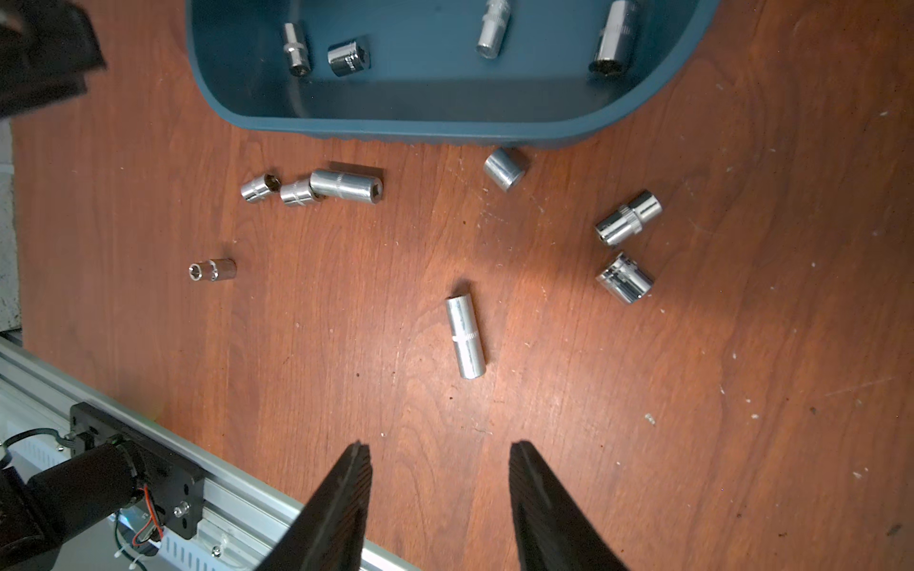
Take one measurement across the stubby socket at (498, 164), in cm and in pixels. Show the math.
Real size ≈ 2.1 cm
Opposite edges: (489, 155), (516, 183)
Apparent size = √((516 - 489)² + (183 - 155)²) = 39 px
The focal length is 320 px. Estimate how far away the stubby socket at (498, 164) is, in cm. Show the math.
Depth = focal length × real size / apparent size = 320 × 2.1 / 39 = 17.2 cm
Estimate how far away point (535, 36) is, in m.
0.17
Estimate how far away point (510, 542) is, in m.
0.21
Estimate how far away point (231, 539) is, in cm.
30.3
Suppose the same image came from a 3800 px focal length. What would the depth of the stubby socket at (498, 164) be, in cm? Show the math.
Depth = focal length × real size / apparent size = 3800 × 2.1 / 39 = 204.6 cm
